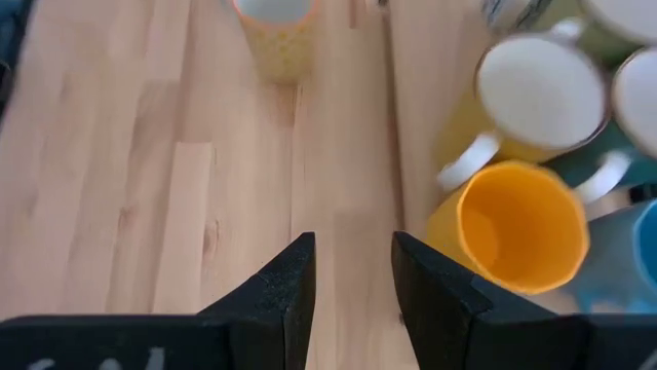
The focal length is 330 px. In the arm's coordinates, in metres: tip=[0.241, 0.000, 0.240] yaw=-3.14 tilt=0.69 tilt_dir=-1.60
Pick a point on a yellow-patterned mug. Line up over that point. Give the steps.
Yellow-patterned mug: at (283, 61)
Going straight down, the gripper lands at: (329, 283)
Gap right in the picture ≈ -0.053 m
Gap up in the picture ≈ 0.225 m
Picture right, in the arm's axes = (cos(yaw), sin(yaw)) = (cos(-3.14), sin(-3.14)) = (-1.000, -0.002)
Picture up, in the arm's axes = (-sin(yaw), cos(yaw)) = (0.002, -1.000)
Move = gap right · picture right + gap up · picture up = -0.053 · (-1.000, -0.002) + 0.225 · (0.002, -1.000) = (0.053, -0.225) m
Target = tip + move = (0.241, 0.000) + (0.053, -0.225) = (0.294, -0.225) m
Distance to move = √(0.053² + (-0.225)²) = 0.231 m
Lined up before the move (within 0.02 m)? 0.231 ≥ 0.02, so no
